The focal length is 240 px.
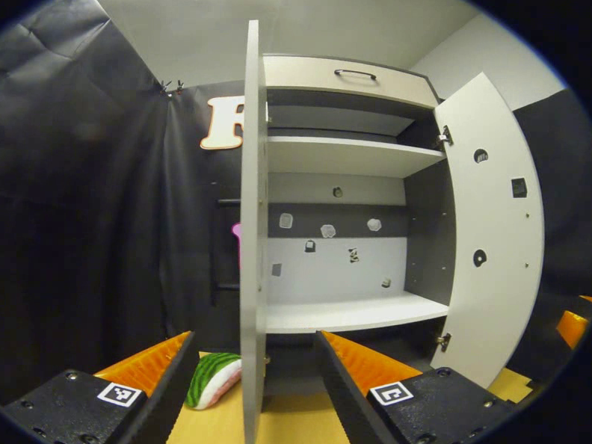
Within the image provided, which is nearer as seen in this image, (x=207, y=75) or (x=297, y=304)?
(x=297, y=304)

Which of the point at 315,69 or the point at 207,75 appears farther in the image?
the point at 207,75

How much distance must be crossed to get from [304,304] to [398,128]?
70.4cm

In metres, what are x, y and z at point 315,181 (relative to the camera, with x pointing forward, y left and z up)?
(0.772, -0.065, 0.151)

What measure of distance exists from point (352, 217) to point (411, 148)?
336mm

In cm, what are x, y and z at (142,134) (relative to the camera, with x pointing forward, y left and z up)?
(67.9, 53.5, 36.9)

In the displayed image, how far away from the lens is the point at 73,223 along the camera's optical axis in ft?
1.213

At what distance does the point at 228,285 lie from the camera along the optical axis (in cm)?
83.7

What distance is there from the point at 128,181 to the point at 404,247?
95.9cm

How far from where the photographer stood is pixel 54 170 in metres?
0.294

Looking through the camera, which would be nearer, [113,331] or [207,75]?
[113,331]

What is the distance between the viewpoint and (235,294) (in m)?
0.853

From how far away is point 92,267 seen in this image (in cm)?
43.1

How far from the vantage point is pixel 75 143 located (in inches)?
13.56

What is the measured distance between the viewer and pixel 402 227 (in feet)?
2.554

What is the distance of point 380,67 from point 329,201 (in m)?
0.509

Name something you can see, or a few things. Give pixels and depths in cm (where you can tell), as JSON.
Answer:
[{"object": "dark handle", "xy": [353, 74], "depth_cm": 49.7}, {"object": "wooden table", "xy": [301, 436]}, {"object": "white shoe cabinet", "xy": [353, 156], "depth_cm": 56.9}, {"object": "green striped watermelon-slice toy", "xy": [214, 380], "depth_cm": 53.4}]

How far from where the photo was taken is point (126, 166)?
596 mm
